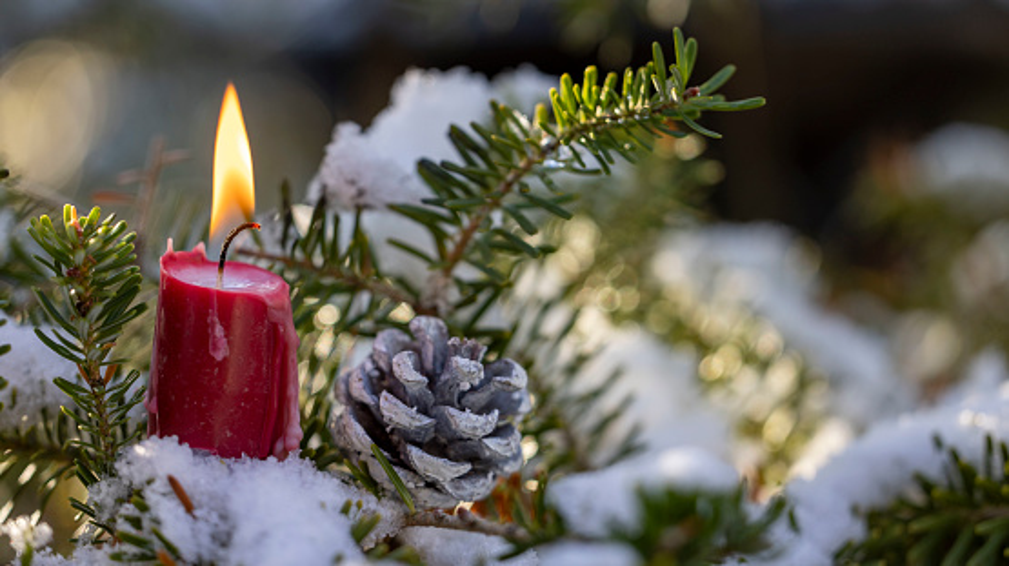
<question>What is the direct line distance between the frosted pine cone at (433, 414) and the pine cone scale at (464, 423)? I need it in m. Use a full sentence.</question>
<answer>As the crow flies, the frosted pine cone at (433, 414) to the pine cone scale at (464, 423) is 0.012 metres.</answer>
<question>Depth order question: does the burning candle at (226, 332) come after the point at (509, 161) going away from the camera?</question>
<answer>no</answer>
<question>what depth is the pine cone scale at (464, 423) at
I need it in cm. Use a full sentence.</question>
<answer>In this image, the depth of the pine cone scale at (464, 423) is roughly 33.1 centimetres.</answer>
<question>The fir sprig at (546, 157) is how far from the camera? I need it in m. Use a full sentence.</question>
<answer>Seen from the camera, the fir sprig at (546, 157) lies at a depth of 0.365 metres.</answer>
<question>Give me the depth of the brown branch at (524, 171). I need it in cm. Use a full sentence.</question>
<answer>The z-distance from the camera to the brown branch at (524, 171) is 37.0 centimetres.</answer>
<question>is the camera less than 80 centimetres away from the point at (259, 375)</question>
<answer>yes</answer>
